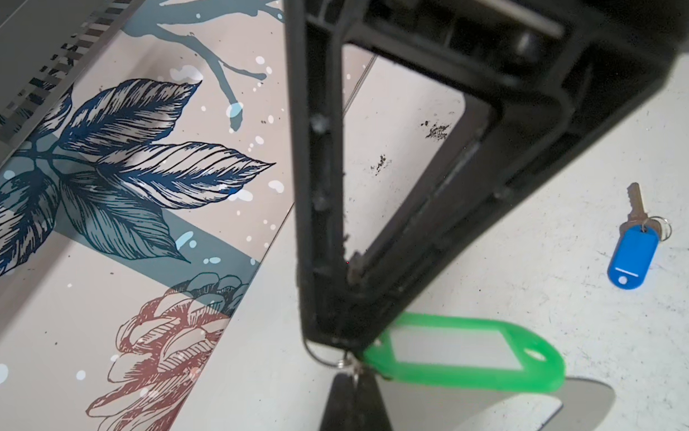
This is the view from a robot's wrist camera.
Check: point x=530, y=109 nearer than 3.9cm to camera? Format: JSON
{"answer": false}
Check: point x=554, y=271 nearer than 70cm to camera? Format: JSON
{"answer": true}
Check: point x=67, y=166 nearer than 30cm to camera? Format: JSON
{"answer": false}
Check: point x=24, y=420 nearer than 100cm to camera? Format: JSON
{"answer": true}
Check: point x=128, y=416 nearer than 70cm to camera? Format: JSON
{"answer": true}
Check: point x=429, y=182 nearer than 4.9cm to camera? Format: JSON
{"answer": false}
